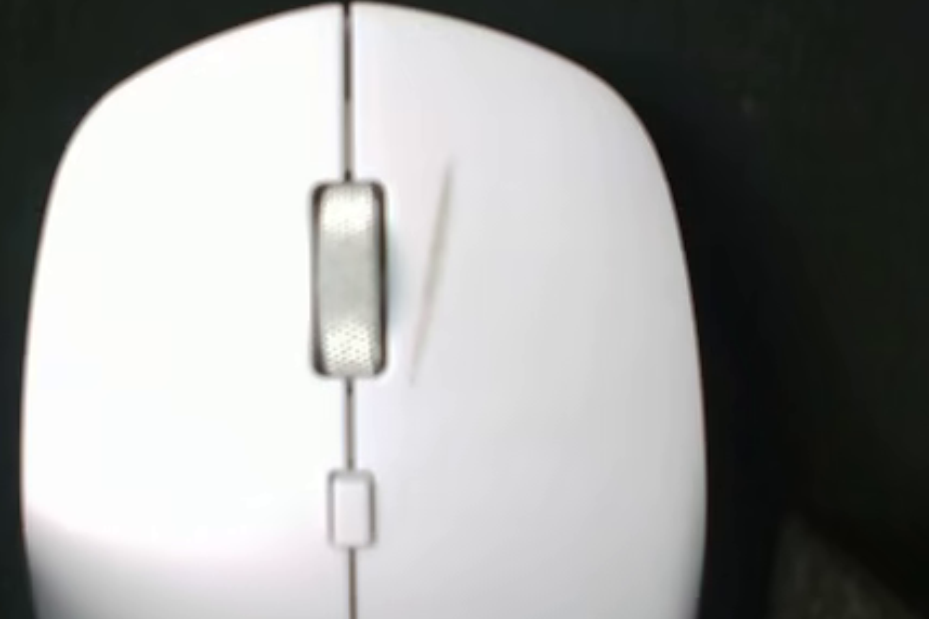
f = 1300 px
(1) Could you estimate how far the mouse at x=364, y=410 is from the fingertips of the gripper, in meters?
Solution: 0.025 meters
